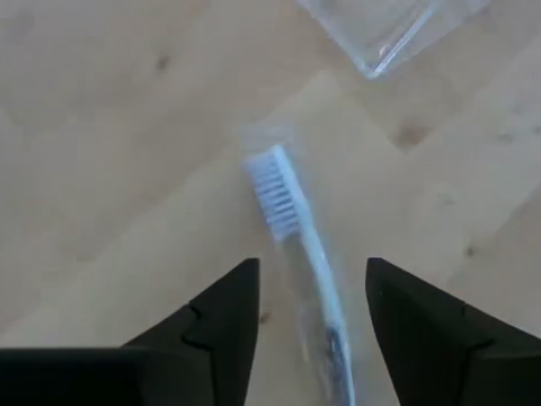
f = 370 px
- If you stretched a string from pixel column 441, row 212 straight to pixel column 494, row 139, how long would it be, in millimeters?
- 39 mm.
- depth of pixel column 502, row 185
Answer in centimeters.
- 14.6 cm.
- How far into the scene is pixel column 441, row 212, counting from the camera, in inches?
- 5.6 in.
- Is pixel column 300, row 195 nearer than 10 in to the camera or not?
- Yes.
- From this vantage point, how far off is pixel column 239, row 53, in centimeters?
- 14.0 cm.
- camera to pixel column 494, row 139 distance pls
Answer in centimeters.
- 14.7 cm.
